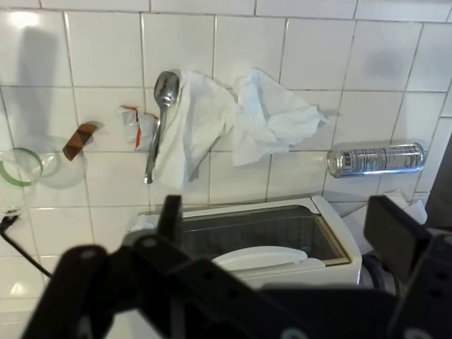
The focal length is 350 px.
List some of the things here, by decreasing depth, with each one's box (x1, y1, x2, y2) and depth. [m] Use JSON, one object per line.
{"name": "silver can", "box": [327, 143, 425, 178], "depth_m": 0.623}
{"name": "white toaster oven", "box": [179, 196, 362, 288], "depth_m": 0.611}
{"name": "brown wrapper", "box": [63, 123, 97, 161], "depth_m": 0.573}
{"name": "metal spoon", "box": [144, 71, 179, 184], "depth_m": 0.550}

